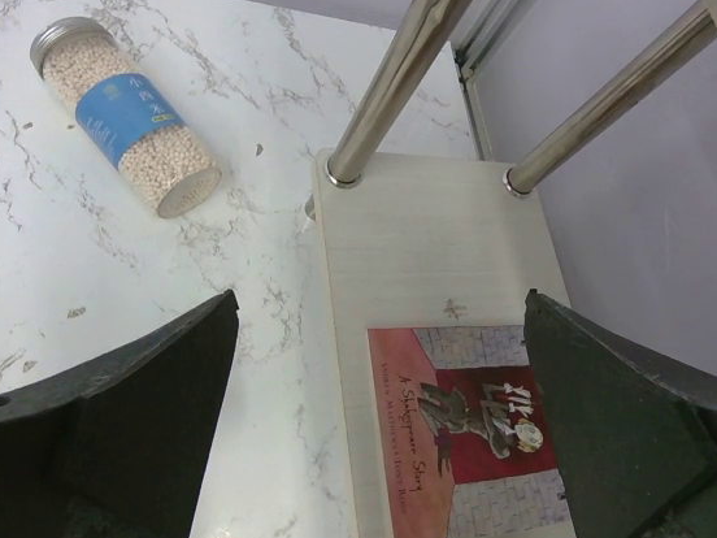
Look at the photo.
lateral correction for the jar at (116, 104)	18 cm left
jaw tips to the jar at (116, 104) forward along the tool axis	21 cm
